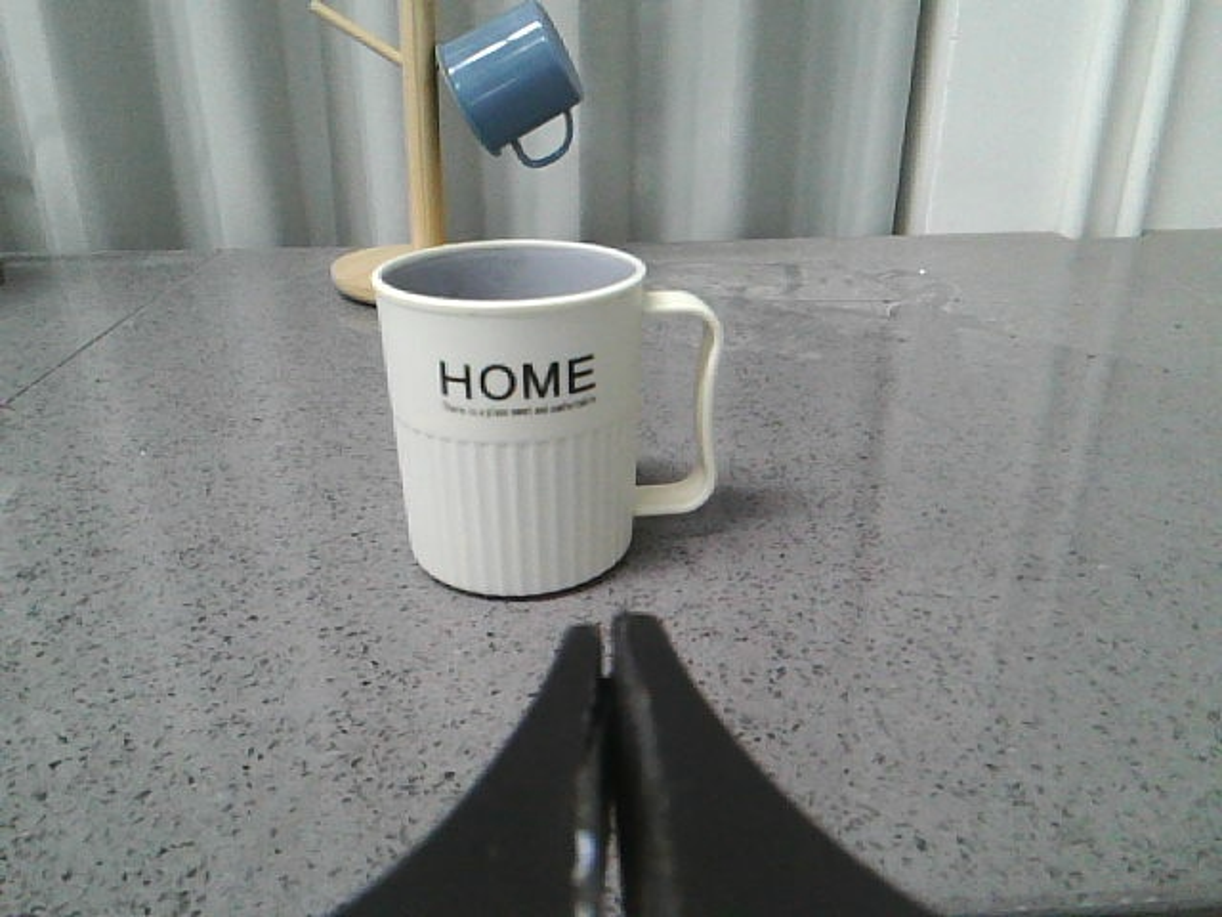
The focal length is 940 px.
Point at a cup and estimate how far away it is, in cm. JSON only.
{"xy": [514, 413], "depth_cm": 26.8}
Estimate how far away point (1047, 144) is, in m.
0.756
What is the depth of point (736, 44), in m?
0.735
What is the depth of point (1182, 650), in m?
0.272
